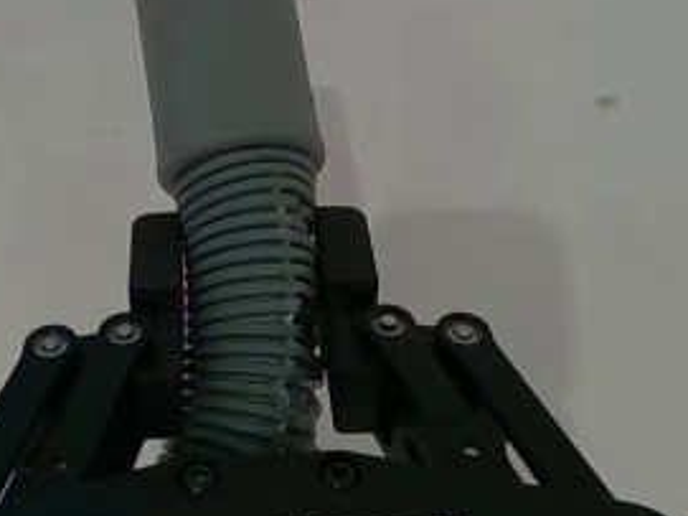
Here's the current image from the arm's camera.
camera range to point x=590, y=163: 28.5 centimeters
point x=407, y=364 distance from point x=602, y=85: 17.6 centimeters
depth to point x=602, y=85: 29.9 centimeters
which farther point x=674, y=102 vs point x=407, y=364: point x=674, y=102
